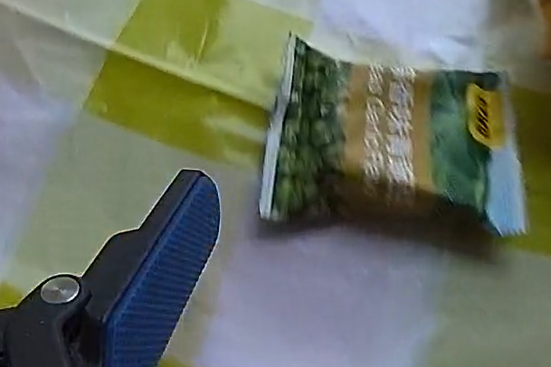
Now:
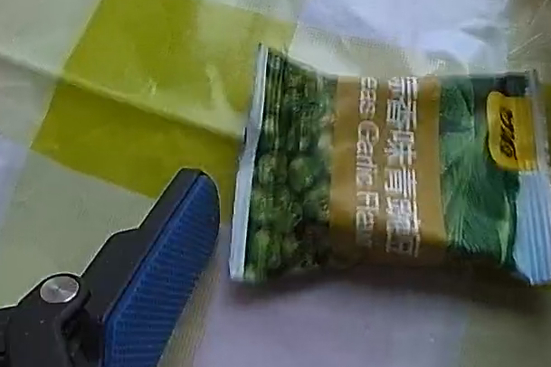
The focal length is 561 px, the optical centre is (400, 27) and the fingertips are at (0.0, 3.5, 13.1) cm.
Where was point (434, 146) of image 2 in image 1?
[426, 121]
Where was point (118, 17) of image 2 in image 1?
[164, 3]
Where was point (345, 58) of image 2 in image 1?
[354, 50]
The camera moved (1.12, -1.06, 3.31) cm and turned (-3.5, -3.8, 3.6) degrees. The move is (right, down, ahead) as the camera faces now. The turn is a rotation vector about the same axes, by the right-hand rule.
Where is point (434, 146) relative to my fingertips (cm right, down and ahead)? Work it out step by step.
Match in image 1: (426, 121)
Lens distortion: small
Corrected for the turn = (426, 121) rotated by (3.5, 3.8, -3.6) degrees = (468, 84)
Disparity in y = 84 − 146 = -62 px
Pixels from centre = 84 − 27 = 57 px
Depth = (focal length × move down − pixels from centre × move ahead) / disparity = (561 × (-1.06) − 57 × 3.31) / (-62) = (-594.66 − 188.67) / (-62) = -783.33 / (-62) = 12.6 cm
Right of the camera = (x − centre x) × depth / focal length = (434 − 400) × 12.6 / 561 = 0.8 cm
Down from the camera = (y − centre y) × depth / focal length = (146 − 27) × 12.6 / 561 = 2.7 cm
Offset = (right, down, depth) − fingertips = (0.8, 2.7, 12.6) − (0.0, 3.5, 13.1) = (0.8, -0.8, -0.5) cm
Between the fingers? yes
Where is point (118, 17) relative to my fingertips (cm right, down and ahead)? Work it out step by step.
Match in image 1: (164, 3)
Lens distortion: too large to triangulate
Depth by eye ≈ 13.8 cm
Right of the camera ≈ -7.6 cm
Down from the camera ≈ -0.3 cm
Offset = (right, down, depth) − fingertips = (-7.6, -0.3, 13.8) − (0.0, 3.5, 13.1) = (-7.6, -3.8, 0.7) cm
Between the fingers? no
